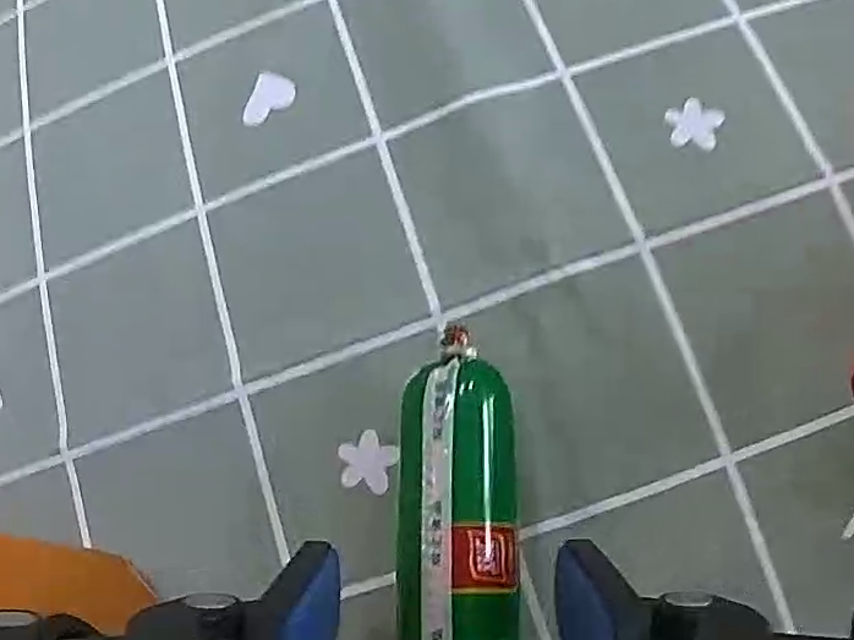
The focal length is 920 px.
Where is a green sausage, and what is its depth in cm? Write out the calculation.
Location: (456, 564)
Edge pixels: (396, 567), (519, 564)
Span in the image = √((519 − 396)² + (567 − 564)²) = 123 px
True span ≈ 2.2 cm
Depth = focal length × true span / span in the image = 920 × 2.2 / 123 = 16.5 cm
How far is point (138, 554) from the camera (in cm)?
19.4
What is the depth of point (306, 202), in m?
0.211
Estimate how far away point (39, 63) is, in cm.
24.2
